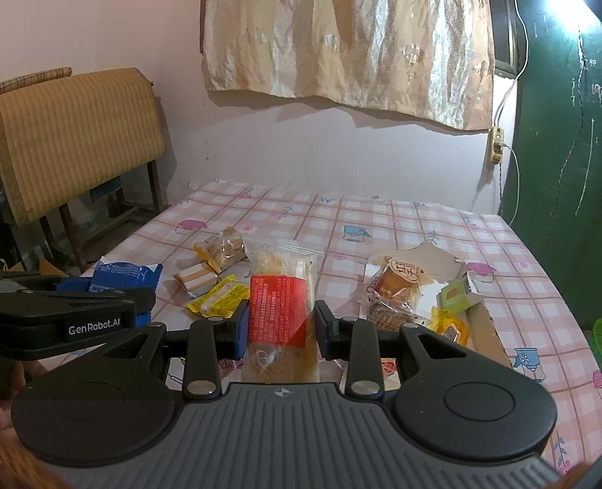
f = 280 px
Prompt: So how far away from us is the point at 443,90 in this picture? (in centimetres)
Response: 85.5 cm, roughly.

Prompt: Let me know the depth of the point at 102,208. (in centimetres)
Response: The camera is 142.6 cm from the point at 102,208.

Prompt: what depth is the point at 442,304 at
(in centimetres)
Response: 34.1 cm or so.

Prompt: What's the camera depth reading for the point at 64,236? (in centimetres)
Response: About 105.5 cm.

